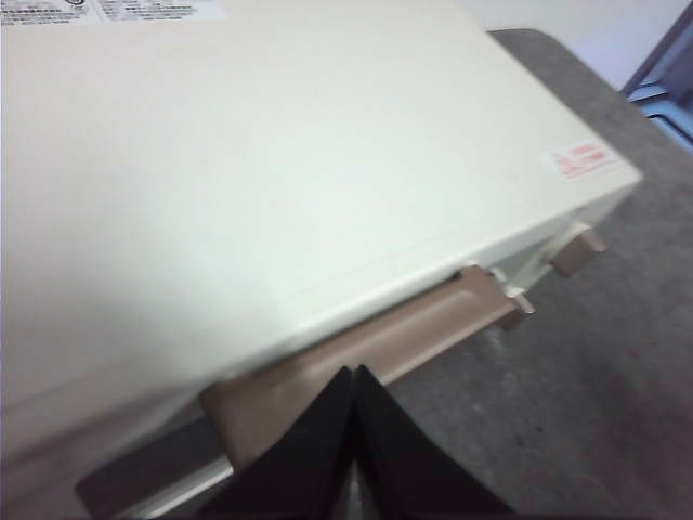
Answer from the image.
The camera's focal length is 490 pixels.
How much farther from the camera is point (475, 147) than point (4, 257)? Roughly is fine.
110 mm
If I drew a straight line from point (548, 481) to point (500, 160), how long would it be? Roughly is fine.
271 mm
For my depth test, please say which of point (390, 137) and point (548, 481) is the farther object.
Point (548, 481)
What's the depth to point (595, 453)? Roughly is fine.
416 mm
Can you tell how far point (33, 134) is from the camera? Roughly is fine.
179 mm
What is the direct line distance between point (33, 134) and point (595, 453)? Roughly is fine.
448 mm
